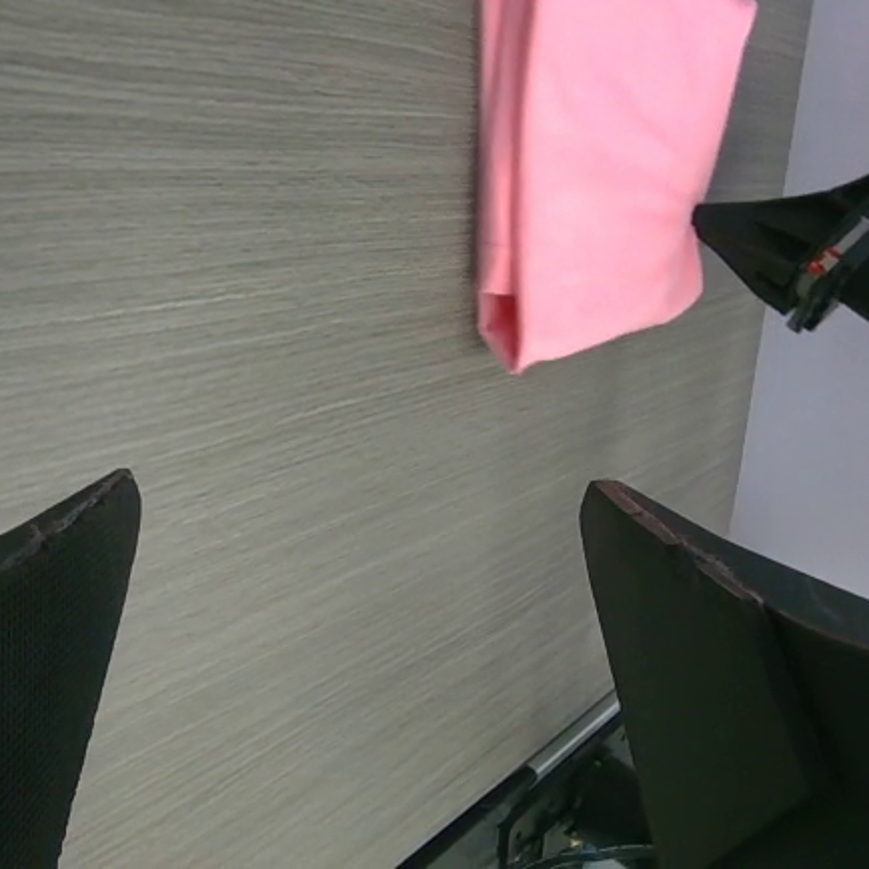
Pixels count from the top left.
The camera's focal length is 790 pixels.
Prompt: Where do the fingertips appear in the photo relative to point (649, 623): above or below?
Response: above

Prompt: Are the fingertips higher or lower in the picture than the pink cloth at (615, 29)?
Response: lower

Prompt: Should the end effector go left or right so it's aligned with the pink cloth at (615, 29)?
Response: right

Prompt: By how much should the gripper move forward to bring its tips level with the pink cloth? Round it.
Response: 29 centimeters

